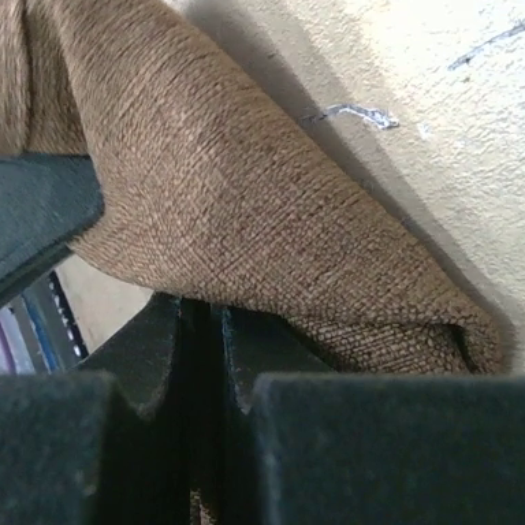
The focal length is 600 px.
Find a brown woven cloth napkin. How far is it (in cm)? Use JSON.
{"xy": [241, 224], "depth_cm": 9.9}
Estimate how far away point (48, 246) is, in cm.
12.4
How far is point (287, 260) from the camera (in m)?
0.096
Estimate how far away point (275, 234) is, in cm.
9.7
